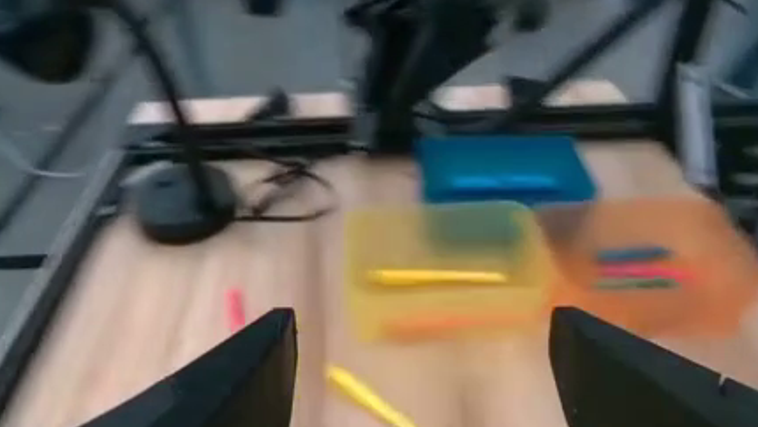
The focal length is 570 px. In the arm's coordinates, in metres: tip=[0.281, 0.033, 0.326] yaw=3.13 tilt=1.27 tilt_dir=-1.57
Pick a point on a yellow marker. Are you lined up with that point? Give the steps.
Yellow marker: pixel (339, 374)
Going straight down, the gripper lands: below the image
Offset right in the image ≈ -0.062 m
Offset up in the image ≈ 0.246 m
Image right, in the arm's axes = (cos(yaw), sin(yaw)) = (cos(3.13), sin(3.13)) = (-1.000, 0.012)
Image up, in the arm's axes = (-sin(yaw), cos(yaw)) = (-0.012, -1.000)
Move = offset right × image right + offset up × image up = -0.062 × (-1.000, 0.012) + 0.246 × (-0.012, -1.000) = (0.059, -0.247) m
Goal = tip + move = (0.281, 0.033) + (0.059, -0.247) = (0.340, -0.214) m
Length of the move = √(0.059² + (-0.247)²) = 0.254 m
Lined up (within 0.02 m)? 0.254 ≥ 0.02, so no
